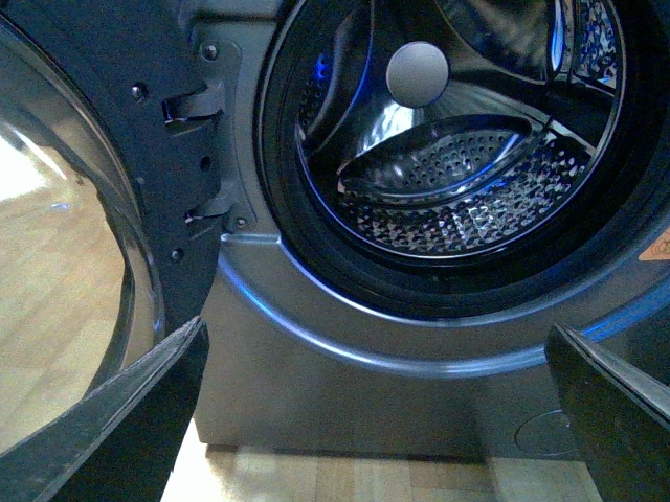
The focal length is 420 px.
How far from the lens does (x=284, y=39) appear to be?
1.035 feet

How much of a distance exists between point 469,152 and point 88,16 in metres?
0.672

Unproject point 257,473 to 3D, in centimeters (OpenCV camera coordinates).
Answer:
(-11.5, 32.1, 61.6)

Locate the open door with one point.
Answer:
(74, 240)

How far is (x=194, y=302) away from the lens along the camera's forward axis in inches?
14.82

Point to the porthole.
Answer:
(461, 156)

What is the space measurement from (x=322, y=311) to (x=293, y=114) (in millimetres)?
216

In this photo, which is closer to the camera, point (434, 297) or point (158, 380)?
point (158, 380)

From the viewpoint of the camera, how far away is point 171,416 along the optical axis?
8.3 centimetres

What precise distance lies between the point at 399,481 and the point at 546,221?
0.422 meters

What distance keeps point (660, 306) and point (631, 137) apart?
0.184 meters

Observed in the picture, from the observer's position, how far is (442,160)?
2.536ft

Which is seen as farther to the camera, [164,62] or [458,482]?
[458,482]

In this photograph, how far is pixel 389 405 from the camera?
1.807 ft

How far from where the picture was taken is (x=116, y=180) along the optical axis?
0.821ft

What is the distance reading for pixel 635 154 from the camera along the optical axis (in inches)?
15.46

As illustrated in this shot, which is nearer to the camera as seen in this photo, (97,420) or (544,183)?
(97,420)

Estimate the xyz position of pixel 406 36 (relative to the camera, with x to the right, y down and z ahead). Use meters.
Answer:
(0.122, -0.375, 0.704)

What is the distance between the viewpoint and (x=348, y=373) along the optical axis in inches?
20.35
